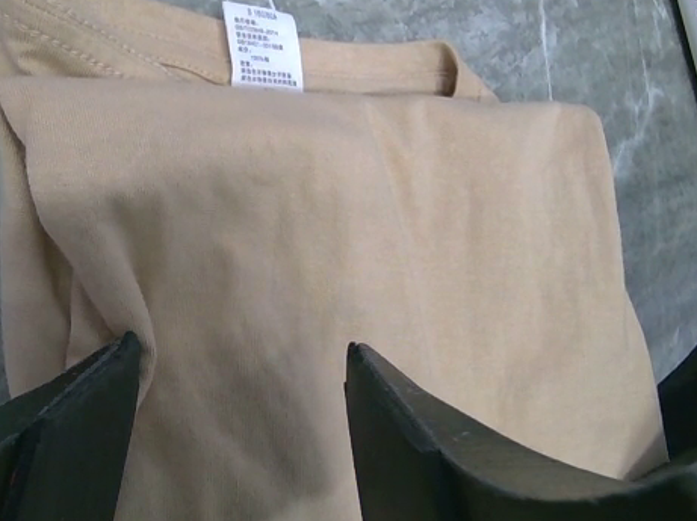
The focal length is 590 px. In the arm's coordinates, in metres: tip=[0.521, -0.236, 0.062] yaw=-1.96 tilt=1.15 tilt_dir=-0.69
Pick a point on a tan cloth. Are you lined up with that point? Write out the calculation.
Tan cloth: pixel (419, 218)
Spot straight below the gripper: (226, 354)
Offset right in the image ≈ 0.071 m
Offset up in the image ≈ 0.049 m
Image right, in the arm's axes = (cos(yaw), sin(yaw)) = (cos(-1.96), sin(-1.96)) = (-0.379, -0.925)
Image up, in the arm's axes = (-sin(yaw), cos(yaw)) = (0.925, -0.379)
Move = offset right · image right + offset up · image up = 0.071 · (-0.379, -0.925) + 0.049 · (0.925, -0.379) = (0.018, -0.084) m
Target = tip + move = (0.521, -0.236) + (0.018, -0.084) = (0.539, -0.320) m
Length of the move = √(0.018² + (-0.084)²) = 0.086 m
Lined up (within 0.02 m)? 0.086 ≥ 0.02, so no
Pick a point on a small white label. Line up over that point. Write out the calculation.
Small white label: pixel (263, 41)
Spot straight below the gripper: (226, 354)
Offset right in the image ≈ 0.022 m
Offset up in the image ≈ 0.109 m
Image right, in the arm's axes = (cos(yaw), sin(yaw)) = (cos(-1.96), sin(-1.96)) = (-0.379, -0.925)
Image up, in the arm's axes = (-sin(yaw), cos(yaw)) = (0.925, -0.379)
Move = offset right · image right + offset up · image up = 0.022 · (-0.379, -0.925) + 0.109 · (0.925, -0.379) = (0.092, -0.062) m
Target = tip + move = (0.521, -0.236) + (0.092, -0.062) = (0.613, -0.298) m
Length of the move = √(0.092² + (-0.062)²) = 0.111 m
Lined up to begin with (within 0.02 m)? 0.111 ≥ 0.02, so no
